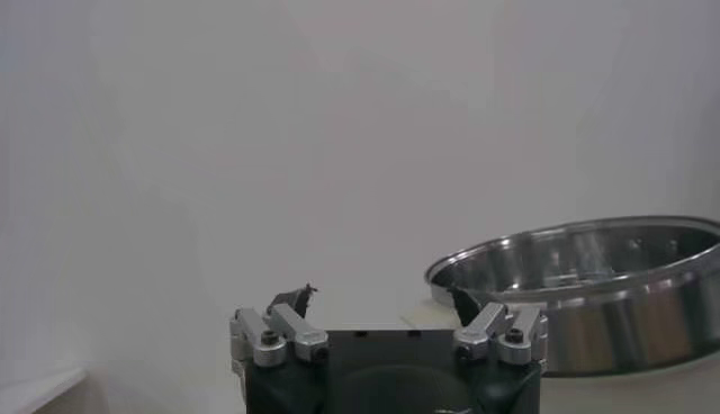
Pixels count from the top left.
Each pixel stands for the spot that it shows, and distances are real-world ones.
The distance from point <525, 75> to point <267, 140> is 0.489 m.
Point <267, 140> has a depth from the camera of 0.656 m.
Between point <601, 318> and point <525, 75>, the one that lies farther from the camera is point <525, 75>.
The Euclidean distance from point <696, 52> to point <601, 318> measures 0.738 m.
